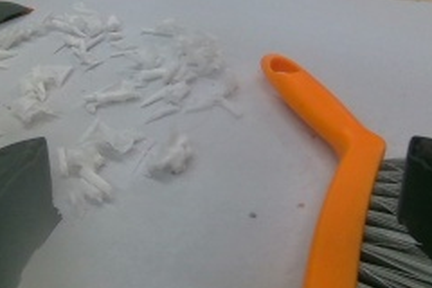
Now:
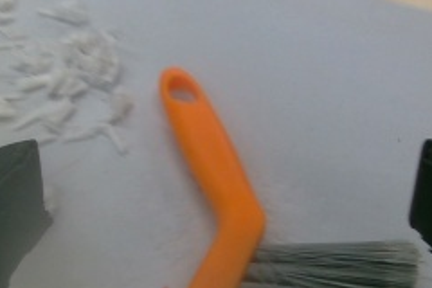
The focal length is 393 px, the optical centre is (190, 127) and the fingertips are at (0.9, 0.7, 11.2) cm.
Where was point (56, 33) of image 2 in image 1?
[160, 43]
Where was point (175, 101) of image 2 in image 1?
[280, 73]
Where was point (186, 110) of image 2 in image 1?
[291, 78]
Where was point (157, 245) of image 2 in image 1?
[285, 176]
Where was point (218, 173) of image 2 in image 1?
[330, 121]
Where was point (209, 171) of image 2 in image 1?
[322, 120]
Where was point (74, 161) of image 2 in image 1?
[198, 124]
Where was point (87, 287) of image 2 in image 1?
[232, 205]
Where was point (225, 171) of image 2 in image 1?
[337, 120]
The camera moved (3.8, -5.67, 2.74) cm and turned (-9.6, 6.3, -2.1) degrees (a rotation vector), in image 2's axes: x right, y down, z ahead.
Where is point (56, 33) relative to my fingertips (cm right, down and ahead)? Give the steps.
Same point in image 1: (160, 43)
Lens distortion: small
Corrected for the turn = (160, 43) rotated by (9.6, -6.3, 2.1) degrees = (118, -33)
Shift in y = -33 − 33 = -66 px
Pixels from centre = -33 − 127 = -160 px
Depth = (focal length × move down − pixels from centre × move ahead) / shift = (393 × (-5.67) − (-160) × 2.74) / (-66) = (-2228.31 − (-438.4)) / (-66) = -1789.91 / (-66) = 27.1 cm
Right of the camera = (x − centre x) × depth / focal length = (56 − 190) × 27.1 / 393 = -9.2 cm
Down from the camera = (y − centre y) × depth / focal length = (33 − 127) × 27.1 / 393 = -6.5 cm
From the fingertips = (right, down, depth) − fingertips = (-9.2, -6.5, 27.1) − (0.9, 0.7, 11.2) = (-10.1, -7.2, 15.9) cm
Between the fingers? no
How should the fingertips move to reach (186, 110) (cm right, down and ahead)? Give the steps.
Same point in image 1: (291, 78)
Lens distortion: small
Corrected for the turn = (291, 78) rotated by (9.6, -6.3, 2.1) degrees = (252, 14)
Shift in y = 14 − 110 = -96 px
Pixels from centre = 14 − 127 = -113 px
Depth = (focal length × move down − pixels from centre × move ahead) / shift = (393 × (-5.67) − (-113) × 2.74) / (-96) = (-2228.31 − (-309.62)) / (-96) = -1918.69 / (-96) = 20.0 cm
Right of the camera = (x − centre x) × depth / focal length = (186 − 190) × 20.0 / 393 = -0.2 cm
Down from the camera = (y − centre y) × depth / focal length = (110 − 127) × 20.0 / 393 = -0.9 cm
From the fingertips = (right, down, depth) − fingertips = (-0.2, -0.9, 20.0) − (0.9, 0.7, 11.2) = (-1.1, -1.6, 8.8) cm
Between the fingers? no
